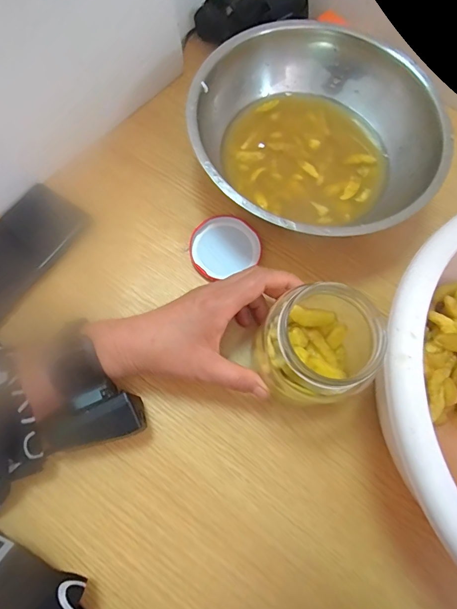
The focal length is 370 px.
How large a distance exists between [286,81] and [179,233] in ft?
0.720

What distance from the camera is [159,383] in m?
0.326

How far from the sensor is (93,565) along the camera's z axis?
287 millimetres

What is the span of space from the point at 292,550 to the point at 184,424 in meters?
0.130

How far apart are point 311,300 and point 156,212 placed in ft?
0.618

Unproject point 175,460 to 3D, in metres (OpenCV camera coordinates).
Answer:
(-0.044, 0.131, 0.314)

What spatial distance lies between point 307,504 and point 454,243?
0.234 m

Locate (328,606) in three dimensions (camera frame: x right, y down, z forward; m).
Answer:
(0.077, 0.232, 0.293)

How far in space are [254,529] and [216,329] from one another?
6.51 inches

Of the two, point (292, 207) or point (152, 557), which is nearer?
point (152, 557)

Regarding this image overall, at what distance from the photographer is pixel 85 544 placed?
289 mm

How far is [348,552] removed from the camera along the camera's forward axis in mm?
305

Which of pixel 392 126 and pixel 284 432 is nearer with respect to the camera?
pixel 284 432

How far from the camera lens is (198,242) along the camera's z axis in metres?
0.374

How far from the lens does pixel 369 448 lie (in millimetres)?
328

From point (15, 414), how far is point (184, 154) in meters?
0.301

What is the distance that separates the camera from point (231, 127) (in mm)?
399

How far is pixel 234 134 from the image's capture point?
0.395 m

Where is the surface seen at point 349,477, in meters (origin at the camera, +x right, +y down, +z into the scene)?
(0.102, 0.147, 0.319)

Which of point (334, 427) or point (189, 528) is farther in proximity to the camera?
point (334, 427)

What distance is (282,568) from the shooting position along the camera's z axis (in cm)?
29.7
